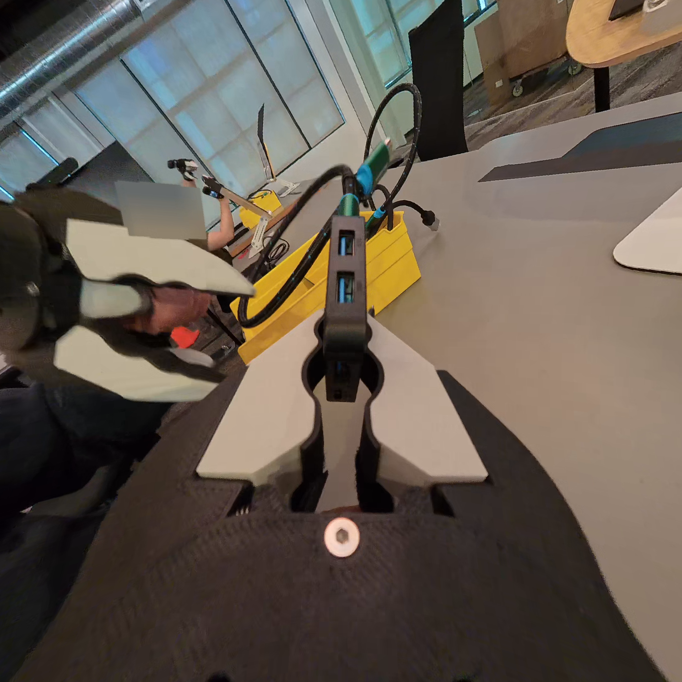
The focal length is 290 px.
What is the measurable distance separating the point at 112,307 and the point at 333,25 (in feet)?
18.52

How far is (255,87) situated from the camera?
418.9 cm

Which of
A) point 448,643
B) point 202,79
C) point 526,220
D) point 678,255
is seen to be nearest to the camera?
point 448,643

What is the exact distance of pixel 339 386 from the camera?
0.11 m

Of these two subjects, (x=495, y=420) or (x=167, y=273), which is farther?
(x=167, y=273)

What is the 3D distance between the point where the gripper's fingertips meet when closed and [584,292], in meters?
0.26

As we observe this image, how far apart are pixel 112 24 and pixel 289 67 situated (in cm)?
217.8

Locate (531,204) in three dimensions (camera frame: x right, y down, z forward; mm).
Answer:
(276, -198, 414)

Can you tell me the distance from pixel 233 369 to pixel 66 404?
2065 mm

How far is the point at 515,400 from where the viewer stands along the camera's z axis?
9.22 inches

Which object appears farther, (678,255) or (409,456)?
(678,255)

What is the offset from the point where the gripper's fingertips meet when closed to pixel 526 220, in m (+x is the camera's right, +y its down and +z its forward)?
(0.254, -0.150, 0.240)

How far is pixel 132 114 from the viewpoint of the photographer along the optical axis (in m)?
3.83

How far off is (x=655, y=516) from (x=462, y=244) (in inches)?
14.85

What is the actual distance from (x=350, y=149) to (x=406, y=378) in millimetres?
5776

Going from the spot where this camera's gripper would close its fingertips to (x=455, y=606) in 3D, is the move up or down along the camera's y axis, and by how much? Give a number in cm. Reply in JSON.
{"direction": "down", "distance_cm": 5.4}

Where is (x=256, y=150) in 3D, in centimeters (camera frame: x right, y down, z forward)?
(-132.7, -297.8, 448.0)

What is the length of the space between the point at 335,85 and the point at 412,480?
19.409 ft

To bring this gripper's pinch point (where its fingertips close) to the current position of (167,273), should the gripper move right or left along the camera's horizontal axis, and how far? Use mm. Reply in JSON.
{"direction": "left", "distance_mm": 81}

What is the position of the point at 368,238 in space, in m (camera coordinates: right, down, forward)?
(0.038, -0.143, 0.398)

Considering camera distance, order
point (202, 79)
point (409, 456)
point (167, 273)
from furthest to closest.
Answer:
point (202, 79)
point (167, 273)
point (409, 456)

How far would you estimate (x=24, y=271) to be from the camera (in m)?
0.14

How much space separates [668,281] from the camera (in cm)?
23.3

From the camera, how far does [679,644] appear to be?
12.4 cm

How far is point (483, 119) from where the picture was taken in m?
3.34

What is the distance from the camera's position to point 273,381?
0.292 ft

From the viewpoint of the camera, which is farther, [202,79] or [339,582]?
[202,79]
